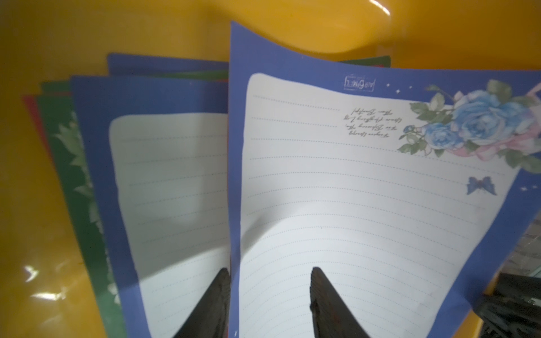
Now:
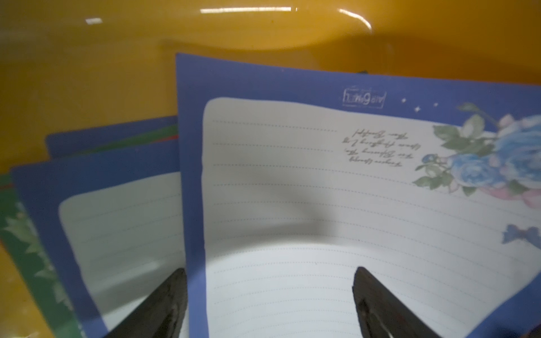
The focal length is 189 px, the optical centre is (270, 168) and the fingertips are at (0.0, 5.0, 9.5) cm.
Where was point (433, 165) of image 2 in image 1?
[412, 134]
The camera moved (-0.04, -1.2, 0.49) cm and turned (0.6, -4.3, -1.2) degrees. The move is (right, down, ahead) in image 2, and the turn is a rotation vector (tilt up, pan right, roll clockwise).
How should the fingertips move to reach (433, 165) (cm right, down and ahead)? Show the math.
In image 1: (412, 134)
Lens distortion: small, but non-square pixels can throw off triangulation
Depth ≈ 9.3 cm
Right of the camera = (x − centre x) × depth ÷ focal length = (433 − 270) × 9.3 ÷ 189 = 8.0 cm
Down from the camera = (y − centre y) × depth ÷ focal length = (165 − 168) × 9.3 ÷ 189 = -0.1 cm
Offset = (right, down, depth) − fingertips = (8.0, -0.1, 9.3) − (0.0, 5.0, 9.5) = (8.0, -5.1, -0.2) cm
Between the fingers? no
